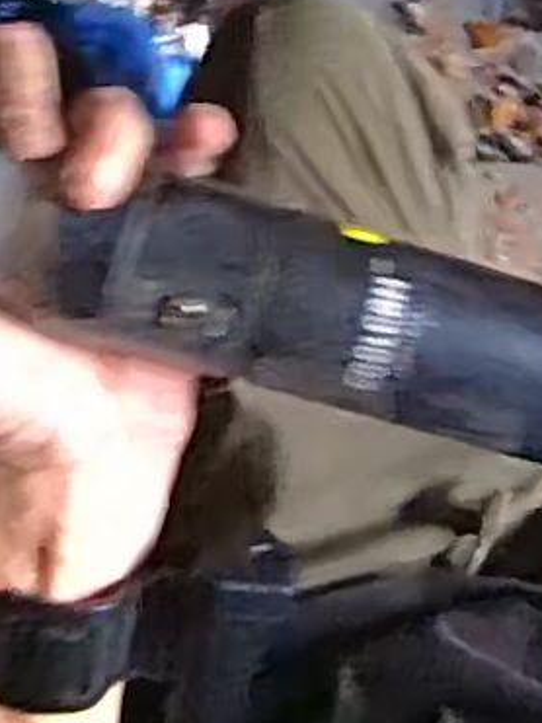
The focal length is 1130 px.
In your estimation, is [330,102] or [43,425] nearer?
[43,425]

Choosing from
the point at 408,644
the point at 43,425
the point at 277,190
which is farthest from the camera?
the point at 277,190

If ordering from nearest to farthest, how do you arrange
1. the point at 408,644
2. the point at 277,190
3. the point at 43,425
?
the point at 43,425 < the point at 408,644 < the point at 277,190

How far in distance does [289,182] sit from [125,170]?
0.976 ft

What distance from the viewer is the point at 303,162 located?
57.6cm

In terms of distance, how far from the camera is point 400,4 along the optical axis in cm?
112.3

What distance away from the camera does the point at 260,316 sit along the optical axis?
1.000ft

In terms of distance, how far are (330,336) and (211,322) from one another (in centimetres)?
3.3

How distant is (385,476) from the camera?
58.2cm

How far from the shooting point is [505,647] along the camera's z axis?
0.513m

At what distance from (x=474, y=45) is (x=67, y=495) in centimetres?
90.0

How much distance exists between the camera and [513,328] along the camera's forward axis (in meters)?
0.311

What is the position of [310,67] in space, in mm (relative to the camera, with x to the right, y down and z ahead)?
(20, -154, 579)

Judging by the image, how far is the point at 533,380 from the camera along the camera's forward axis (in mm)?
310

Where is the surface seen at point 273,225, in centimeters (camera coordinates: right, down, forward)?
(0.1, -3.7, 30.5)

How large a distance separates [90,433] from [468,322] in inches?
4.26

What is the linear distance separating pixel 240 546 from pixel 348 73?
24.9cm

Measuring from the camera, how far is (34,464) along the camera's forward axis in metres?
0.323

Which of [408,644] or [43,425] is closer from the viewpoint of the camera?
[43,425]

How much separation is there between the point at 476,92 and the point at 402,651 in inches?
28.98

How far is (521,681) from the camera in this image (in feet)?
1.649

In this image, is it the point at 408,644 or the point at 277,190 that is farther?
the point at 277,190

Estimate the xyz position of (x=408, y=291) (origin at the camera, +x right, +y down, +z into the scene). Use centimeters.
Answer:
(3.7, -1.9, 30.4)
